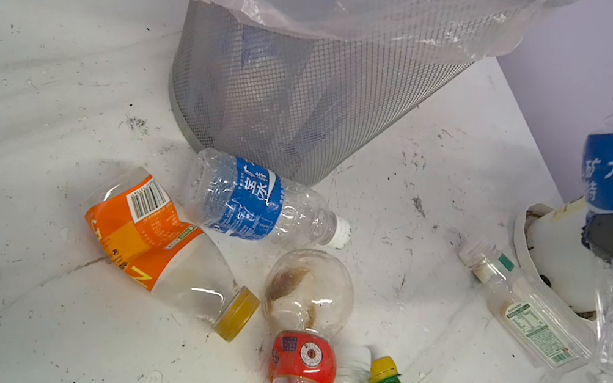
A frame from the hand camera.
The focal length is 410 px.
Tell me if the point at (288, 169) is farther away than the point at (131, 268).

yes

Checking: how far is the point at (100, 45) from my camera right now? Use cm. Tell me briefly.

Around 40.3cm.

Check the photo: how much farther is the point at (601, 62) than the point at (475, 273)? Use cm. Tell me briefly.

By about 23.7cm.

